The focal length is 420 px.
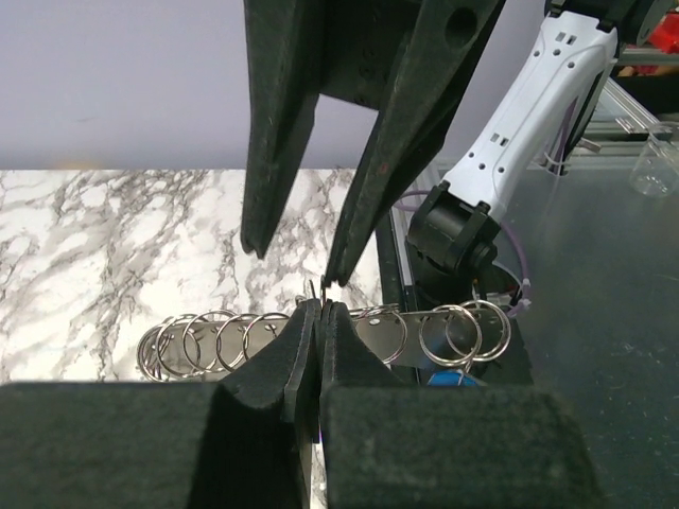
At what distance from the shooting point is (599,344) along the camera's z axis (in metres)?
0.479

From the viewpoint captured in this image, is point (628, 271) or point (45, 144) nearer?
point (628, 271)

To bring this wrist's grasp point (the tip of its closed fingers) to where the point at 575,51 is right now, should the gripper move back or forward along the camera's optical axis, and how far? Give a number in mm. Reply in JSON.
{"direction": "forward", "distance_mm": 221}

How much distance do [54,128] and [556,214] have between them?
81.4 centimetres

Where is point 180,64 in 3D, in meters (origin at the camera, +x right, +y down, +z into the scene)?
(-0.238, -0.287, 0.605)

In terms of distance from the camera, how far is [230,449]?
0.131ft

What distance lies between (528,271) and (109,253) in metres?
0.566

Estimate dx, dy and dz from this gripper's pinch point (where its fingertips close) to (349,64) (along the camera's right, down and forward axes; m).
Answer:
(0.009, -0.092, 0.005)

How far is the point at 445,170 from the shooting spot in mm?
709

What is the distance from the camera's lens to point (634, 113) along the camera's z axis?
0.857m

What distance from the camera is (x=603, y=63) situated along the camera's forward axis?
0.377 meters

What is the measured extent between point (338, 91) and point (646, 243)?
616 millimetres

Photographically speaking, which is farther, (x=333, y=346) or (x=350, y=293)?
(x=350, y=293)

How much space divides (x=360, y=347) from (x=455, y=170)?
35.7 centimetres

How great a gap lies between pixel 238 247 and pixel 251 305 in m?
0.105

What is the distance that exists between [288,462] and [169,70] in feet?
2.228

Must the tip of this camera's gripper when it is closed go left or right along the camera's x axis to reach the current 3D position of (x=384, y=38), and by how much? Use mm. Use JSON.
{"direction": "right", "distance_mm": 21}

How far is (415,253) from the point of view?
1.864 feet

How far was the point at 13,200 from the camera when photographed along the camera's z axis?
0.633 meters

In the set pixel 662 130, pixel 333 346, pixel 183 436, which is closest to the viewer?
pixel 183 436

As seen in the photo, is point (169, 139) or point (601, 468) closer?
point (601, 468)

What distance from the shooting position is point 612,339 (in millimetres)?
483

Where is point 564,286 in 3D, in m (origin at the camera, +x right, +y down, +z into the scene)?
(0.288, 0.035, 0.536)

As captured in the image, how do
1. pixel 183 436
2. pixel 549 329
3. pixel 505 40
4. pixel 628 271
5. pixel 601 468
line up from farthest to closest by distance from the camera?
pixel 505 40, pixel 628 271, pixel 549 329, pixel 601 468, pixel 183 436

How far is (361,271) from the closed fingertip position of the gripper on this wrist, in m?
0.403

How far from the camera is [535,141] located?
397 millimetres

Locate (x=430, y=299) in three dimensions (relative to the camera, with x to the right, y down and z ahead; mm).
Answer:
(106, 48, 505)
